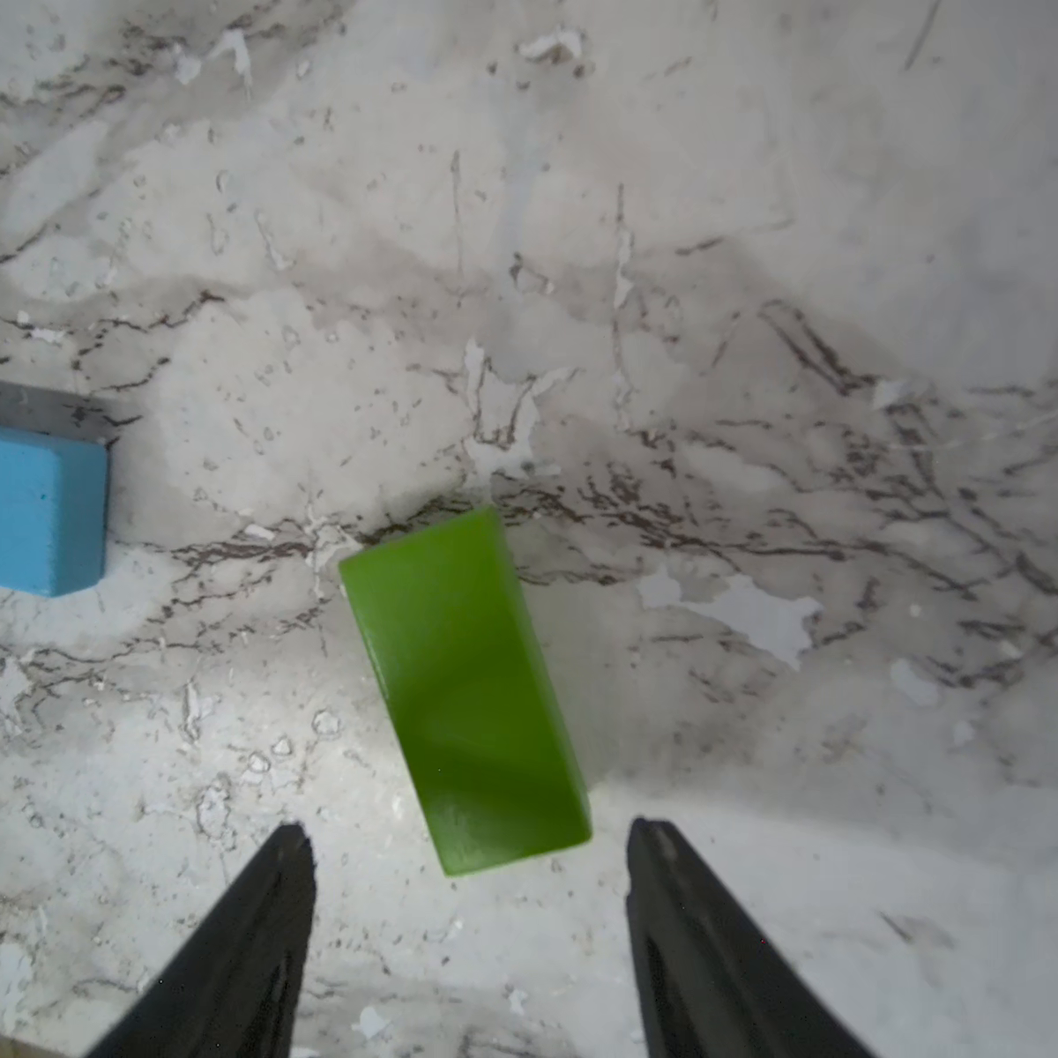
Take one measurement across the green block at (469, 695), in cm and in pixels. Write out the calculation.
Physical span ~ 3.0 cm
Edge pixels: (391, 720), (546, 671)
Span in pixels = sqrt((546 - 391)**2 + (720 - 671)**2) = 163 px
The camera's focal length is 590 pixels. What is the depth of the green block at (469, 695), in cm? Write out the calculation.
Distance from the camera = focal length * physical span / span in pixels = 590 * 3.0 / 163 = 10.9 cm
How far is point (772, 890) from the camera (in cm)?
11.8
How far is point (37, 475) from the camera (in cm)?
11.5
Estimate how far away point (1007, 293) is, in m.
0.10
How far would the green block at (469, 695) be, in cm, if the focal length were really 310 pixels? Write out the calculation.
Distance from the camera = focal length * physical span / span in pixels = 310 * 3.0 / 163 = 5.7 cm
